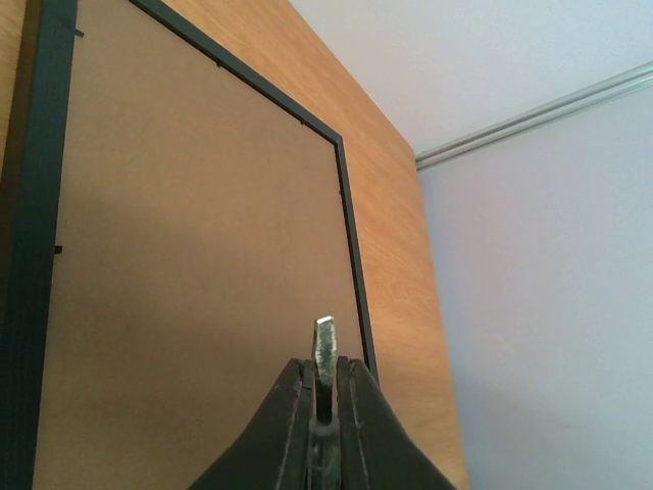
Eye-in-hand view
Operator: What's the camera's distance to the point at (312, 51)?
Robot: 22.8 inches
Operator: The point at (510, 151) — depth?
Robot: 31.6 inches
Operator: In this picture, how far from the camera is the point at (513, 46)?
Robot: 25.0 inches
Operator: Length of the straight line joining the point at (312, 51) and the point at (510, 151)?
Robot: 18.2 inches
Operator: How far does the camera sit from the point at (240, 111)?
Robot: 14.2 inches
Operator: distance camera the point at (336, 66)
Robot: 25.0 inches
Operator: Camera-wise, the point at (420, 275) or the point at (324, 197), which is closer?
Robot: the point at (324, 197)
